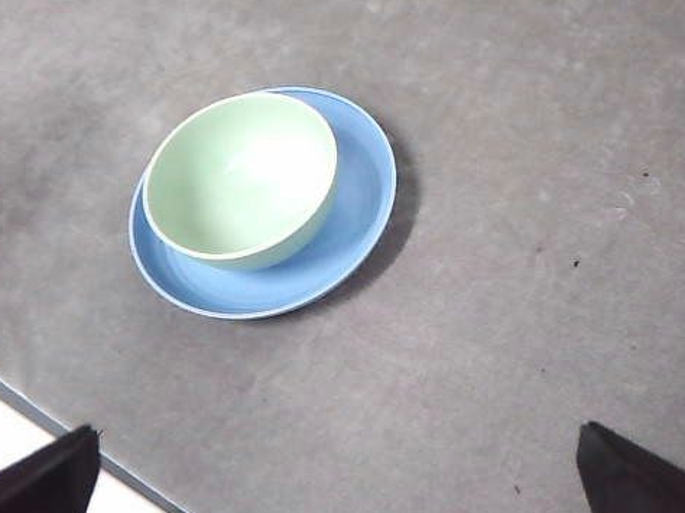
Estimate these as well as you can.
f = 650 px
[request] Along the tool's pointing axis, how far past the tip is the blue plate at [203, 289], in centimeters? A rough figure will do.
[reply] 32 centimeters
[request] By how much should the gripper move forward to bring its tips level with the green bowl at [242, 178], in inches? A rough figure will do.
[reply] 15 inches
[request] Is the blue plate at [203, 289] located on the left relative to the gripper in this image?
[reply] yes
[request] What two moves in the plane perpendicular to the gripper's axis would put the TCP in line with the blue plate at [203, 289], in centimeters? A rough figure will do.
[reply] left 10 centimeters and down 10 centimeters
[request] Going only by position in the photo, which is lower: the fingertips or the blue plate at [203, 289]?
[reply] the fingertips
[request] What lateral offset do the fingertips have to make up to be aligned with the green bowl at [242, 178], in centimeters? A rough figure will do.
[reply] left 7 centimeters
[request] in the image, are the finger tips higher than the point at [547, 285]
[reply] no
